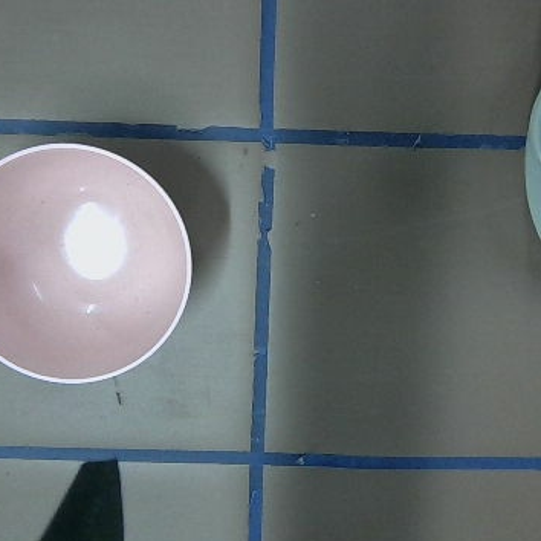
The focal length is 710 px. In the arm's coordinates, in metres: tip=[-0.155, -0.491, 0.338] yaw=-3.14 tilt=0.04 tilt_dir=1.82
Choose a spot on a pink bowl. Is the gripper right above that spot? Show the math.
Pink bowl: at (68, 257)
Where the gripper would land: (290, 235)
Error right in the image ≈ -0.154 m
Error up in the image ≈ -0.013 m
Image right, in the arm's axes = (cos(yaw), sin(yaw)) = (cos(-3.14), sin(-3.14)) = (-1.000, -0.002)
Image up, in the arm's axes = (-sin(yaw), cos(yaw)) = (0.002, -1.000)
Move = error right × image right + error up × image up = -0.154 × (-1.000, -0.002) + (-0.013) × (0.002, -1.000) = (0.154, 0.013) m
Target = tip + move = (-0.155, -0.491) + (0.154, 0.013) = (-0.001, -0.478) m
Distance to move = √(0.154² + 0.013²) = 0.155 m
Lined up (within 0.02 m)? 0.155 ≥ 0.02, so no
